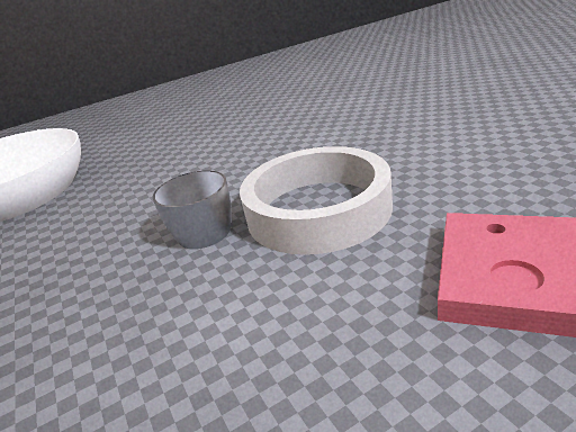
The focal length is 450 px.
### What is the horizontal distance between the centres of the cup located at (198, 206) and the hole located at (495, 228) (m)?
0.17

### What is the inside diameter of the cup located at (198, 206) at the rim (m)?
0.04

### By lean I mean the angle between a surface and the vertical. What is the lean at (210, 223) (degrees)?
9

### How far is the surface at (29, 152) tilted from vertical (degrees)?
29

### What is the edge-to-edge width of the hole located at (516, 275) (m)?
0.02

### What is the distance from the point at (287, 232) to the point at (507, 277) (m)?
0.11

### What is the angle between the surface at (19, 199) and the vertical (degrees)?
29

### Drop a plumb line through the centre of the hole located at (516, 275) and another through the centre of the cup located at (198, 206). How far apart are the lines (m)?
0.18

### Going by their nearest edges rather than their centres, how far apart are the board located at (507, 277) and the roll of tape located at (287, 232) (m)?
0.03

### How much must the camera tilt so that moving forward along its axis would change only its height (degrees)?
59

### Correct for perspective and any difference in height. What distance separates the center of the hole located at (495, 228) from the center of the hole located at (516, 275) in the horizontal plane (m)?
0.04

